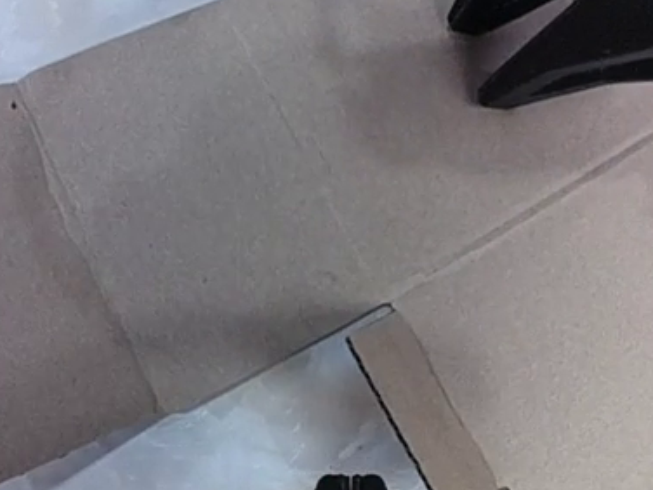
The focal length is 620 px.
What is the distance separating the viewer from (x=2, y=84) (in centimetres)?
16.3

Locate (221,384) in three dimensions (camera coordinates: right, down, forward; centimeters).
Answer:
(-2.7, 3.6, 15.3)

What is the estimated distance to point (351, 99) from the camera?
0.565ft

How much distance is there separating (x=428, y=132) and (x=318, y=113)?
0.105ft

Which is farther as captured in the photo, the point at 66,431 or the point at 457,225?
the point at 457,225

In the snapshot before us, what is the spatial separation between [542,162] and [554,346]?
0.178 ft

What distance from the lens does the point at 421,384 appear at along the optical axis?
0.494 ft

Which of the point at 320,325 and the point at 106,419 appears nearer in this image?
the point at 106,419

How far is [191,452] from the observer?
0.489 feet

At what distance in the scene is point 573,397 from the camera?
161 mm

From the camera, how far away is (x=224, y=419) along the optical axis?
0.152m

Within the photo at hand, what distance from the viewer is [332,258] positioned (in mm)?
162

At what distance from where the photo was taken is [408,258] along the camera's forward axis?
16.4 cm

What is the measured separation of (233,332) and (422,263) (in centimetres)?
5.3

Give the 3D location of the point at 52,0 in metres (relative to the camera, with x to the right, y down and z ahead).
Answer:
(-0.087, -0.076, 0.170)

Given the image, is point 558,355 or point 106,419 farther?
point 558,355

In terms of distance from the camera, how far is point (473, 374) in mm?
159

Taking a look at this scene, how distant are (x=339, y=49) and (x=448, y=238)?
0.064 metres

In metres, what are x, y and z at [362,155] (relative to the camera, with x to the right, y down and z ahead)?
(0.010, -0.025, 0.169)

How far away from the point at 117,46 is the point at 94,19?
1.3cm

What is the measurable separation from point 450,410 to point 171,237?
86 millimetres
